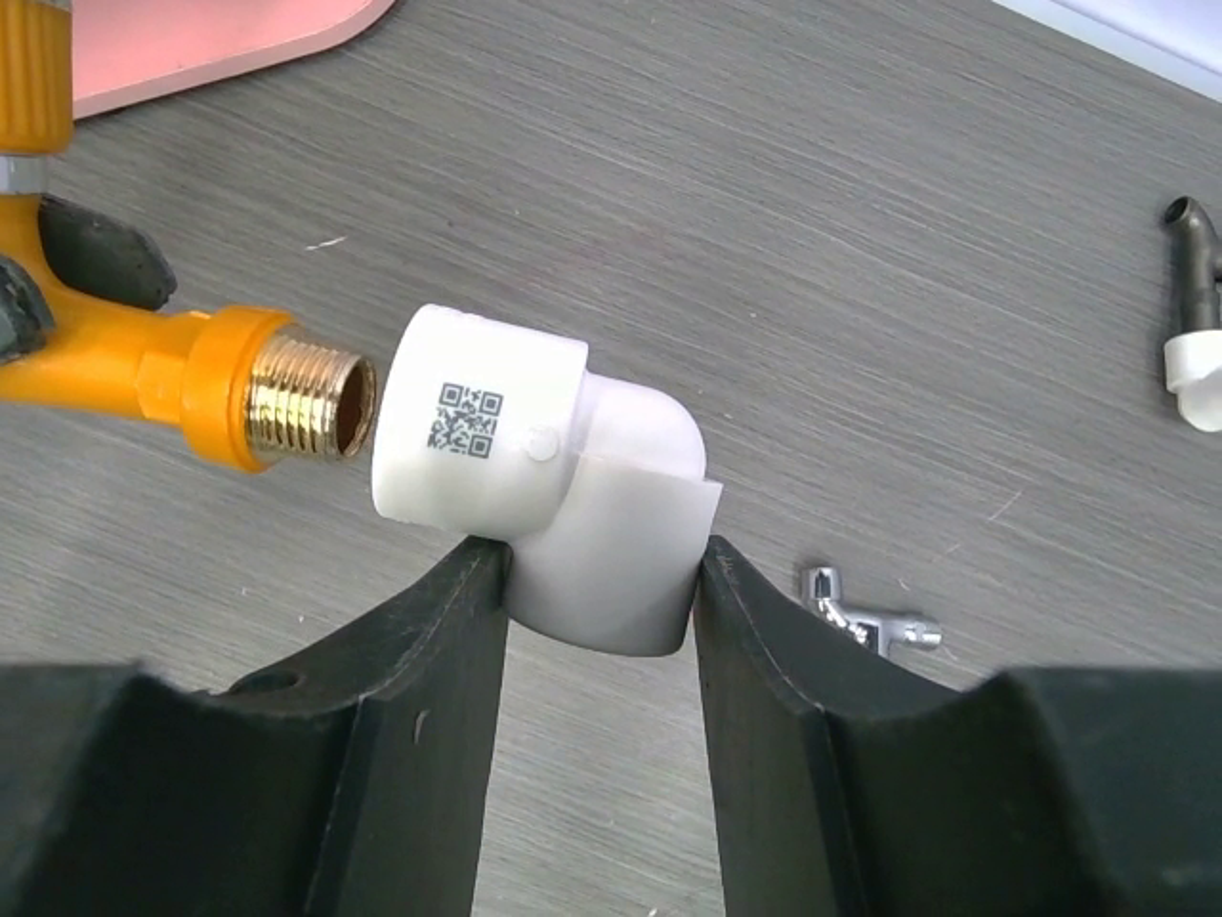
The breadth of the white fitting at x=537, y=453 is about 2.2 inches.
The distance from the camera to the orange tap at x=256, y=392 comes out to 4.6 inches.
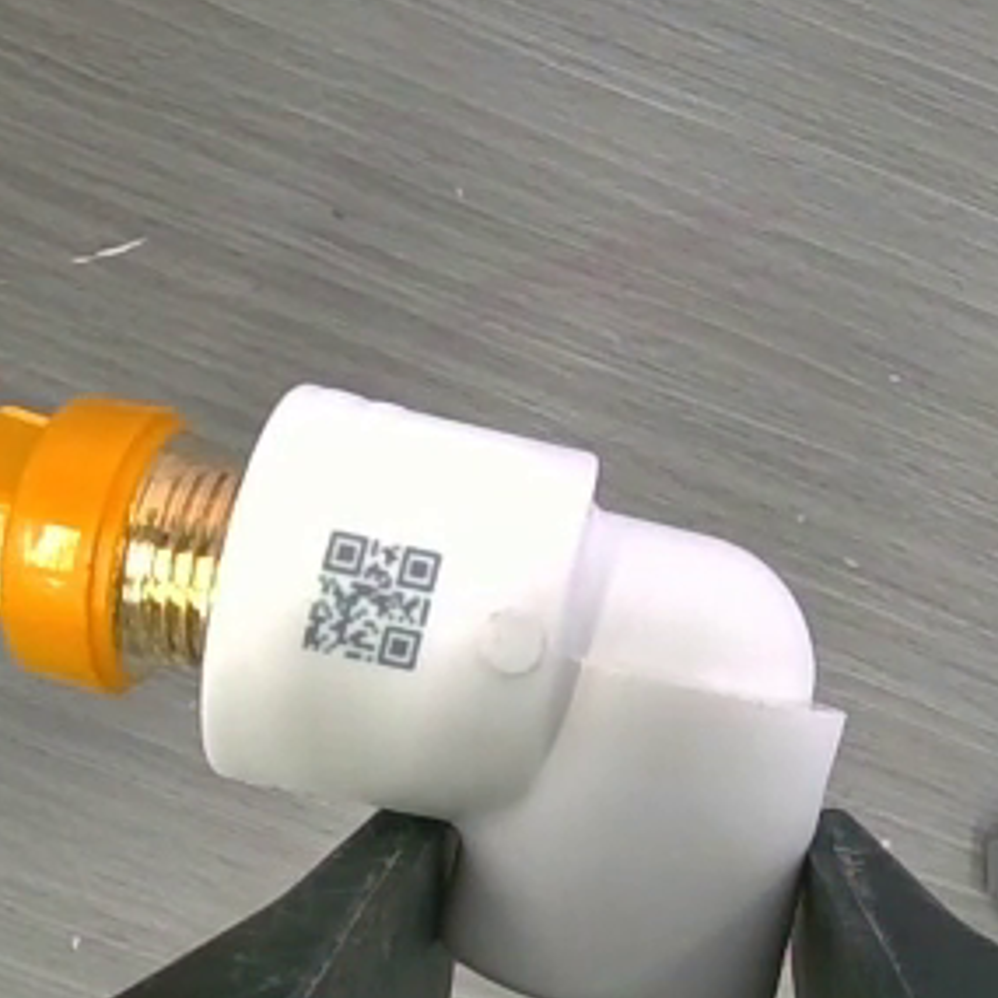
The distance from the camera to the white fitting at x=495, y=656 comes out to 4.6 inches.
